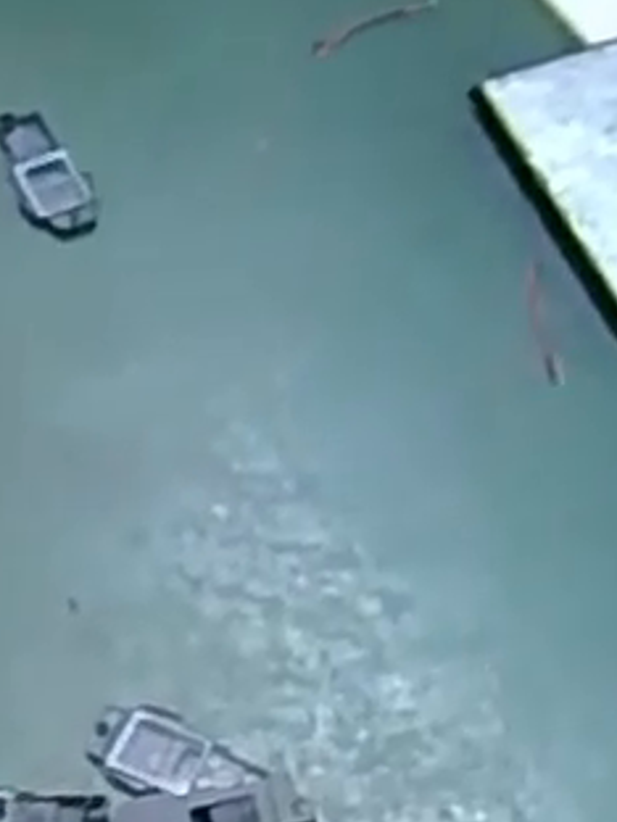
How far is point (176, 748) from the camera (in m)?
0.348
